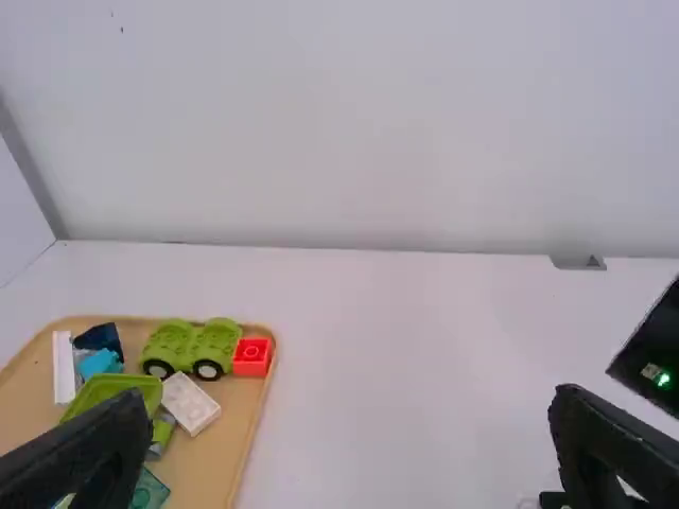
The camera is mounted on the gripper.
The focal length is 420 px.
(1) What is the distance between the camera and the spot at (645, 69)?
Solution: 44.9 centimetres
(2) distance from camera to the spot at (504, 141)?
Solution: 50.8 centimetres
(3) distance from camera to the spot at (603, 42)?
Solution: 43.9 centimetres
(4) How much more remote from the camera is the spot at (358, 160) than the spot at (658, 478)?
Solution: 47.6 centimetres
(5) Depth of the spot at (476, 119) from the viewer?
Solution: 49.6 centimetres
(6) depth of the spot at (73, 93)
Solution: 52.1 centimetres
